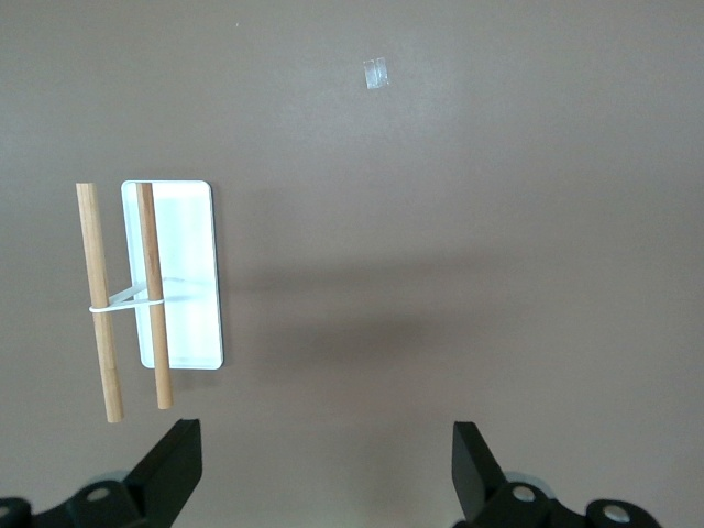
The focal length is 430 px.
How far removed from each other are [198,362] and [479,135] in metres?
0.444

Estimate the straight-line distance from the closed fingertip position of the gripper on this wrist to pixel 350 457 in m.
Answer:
0.458

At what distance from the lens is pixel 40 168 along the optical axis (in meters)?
0.506

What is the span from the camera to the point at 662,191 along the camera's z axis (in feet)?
1.606

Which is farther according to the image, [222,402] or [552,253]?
[222,402]

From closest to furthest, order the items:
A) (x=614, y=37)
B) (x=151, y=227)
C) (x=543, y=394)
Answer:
(x=151, y=227)
(x=614, y=37)
(x=543, y=394)

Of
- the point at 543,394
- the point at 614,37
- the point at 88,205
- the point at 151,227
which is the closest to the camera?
the point at 88,205

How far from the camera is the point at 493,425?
1.842 ft

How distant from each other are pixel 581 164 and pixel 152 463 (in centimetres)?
51.5

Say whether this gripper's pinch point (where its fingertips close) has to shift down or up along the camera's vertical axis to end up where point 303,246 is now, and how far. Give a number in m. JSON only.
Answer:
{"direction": "up", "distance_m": 0.089}

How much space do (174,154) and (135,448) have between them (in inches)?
15.93

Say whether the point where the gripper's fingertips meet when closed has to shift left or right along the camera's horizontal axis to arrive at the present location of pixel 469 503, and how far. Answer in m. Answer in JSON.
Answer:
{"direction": "right", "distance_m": 0.045}

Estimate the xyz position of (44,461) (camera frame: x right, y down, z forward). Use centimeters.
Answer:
(-43.8, 27.2, 59.6)

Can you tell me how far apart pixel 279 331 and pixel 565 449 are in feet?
1.351

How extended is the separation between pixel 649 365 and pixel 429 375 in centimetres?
27.9

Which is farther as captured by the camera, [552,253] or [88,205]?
[552,253]

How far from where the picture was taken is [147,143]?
49.6 centimetres

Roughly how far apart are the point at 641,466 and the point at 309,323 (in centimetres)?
48.6

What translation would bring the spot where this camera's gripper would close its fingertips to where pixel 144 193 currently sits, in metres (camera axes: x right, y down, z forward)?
(-0.192, -0.135, 0.243)

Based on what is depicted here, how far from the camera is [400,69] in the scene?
0.470 metres

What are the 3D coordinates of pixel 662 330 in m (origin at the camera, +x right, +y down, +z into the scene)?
(0.383, 0.077, 0.526)

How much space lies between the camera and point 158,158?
1.638 ft

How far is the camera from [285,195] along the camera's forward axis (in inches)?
19.85

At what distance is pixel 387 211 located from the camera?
0.505 meters

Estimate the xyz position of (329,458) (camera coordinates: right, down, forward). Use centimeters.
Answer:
(-3.6, 25.9, 58.1)

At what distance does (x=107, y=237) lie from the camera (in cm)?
52.2

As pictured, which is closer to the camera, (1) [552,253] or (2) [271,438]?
(1) [552,253]
